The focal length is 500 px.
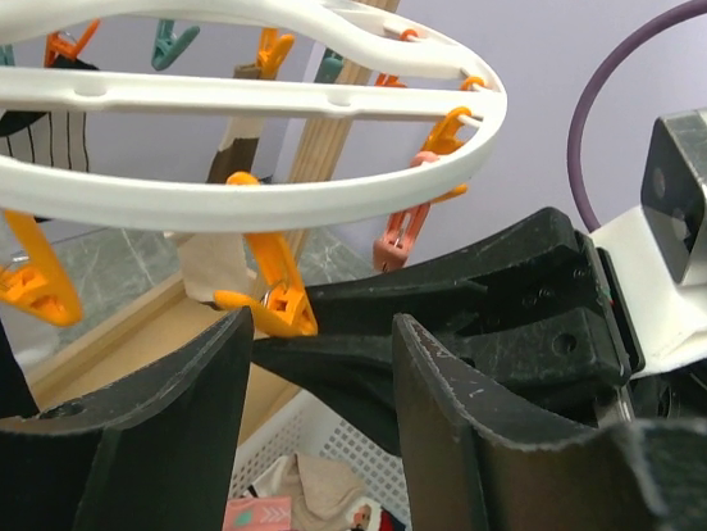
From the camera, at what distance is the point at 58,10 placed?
0.694 feet

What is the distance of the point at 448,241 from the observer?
892 mm

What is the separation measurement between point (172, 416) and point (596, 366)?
0.120 meters

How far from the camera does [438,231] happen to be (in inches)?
35.29

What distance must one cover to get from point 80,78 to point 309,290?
0.382ft

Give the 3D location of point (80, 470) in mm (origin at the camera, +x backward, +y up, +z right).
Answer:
(-53, -22, -29)

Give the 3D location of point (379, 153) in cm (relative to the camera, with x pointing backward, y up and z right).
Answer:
(-90.6, 20.2, 4.7)

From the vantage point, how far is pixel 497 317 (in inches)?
7.72

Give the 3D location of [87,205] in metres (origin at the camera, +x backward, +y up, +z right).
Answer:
(-0.139, 0.017, -0.075)

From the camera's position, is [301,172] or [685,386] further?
[301,172]

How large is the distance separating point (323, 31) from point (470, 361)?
20.2 centimetres

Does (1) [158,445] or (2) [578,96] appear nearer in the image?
(1) [158,445]

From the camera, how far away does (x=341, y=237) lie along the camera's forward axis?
3.335 feet

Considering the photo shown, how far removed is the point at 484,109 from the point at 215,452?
8.18 inches

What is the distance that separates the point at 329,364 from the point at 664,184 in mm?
126

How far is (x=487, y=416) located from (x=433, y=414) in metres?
0.010

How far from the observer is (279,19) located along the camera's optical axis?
0.874 feet

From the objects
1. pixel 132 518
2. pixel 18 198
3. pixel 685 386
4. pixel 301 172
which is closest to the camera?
pixel 132 518

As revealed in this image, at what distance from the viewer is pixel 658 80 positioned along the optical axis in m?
0.639

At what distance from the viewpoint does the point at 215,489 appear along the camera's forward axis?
0.108m

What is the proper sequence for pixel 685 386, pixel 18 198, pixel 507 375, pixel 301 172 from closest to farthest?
pixel 18 198 → pixel 507 375 → pixel 685 386 → pixel 301 172

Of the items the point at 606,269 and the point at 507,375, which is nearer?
the point at 507,375

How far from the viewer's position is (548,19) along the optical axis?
0.681 m
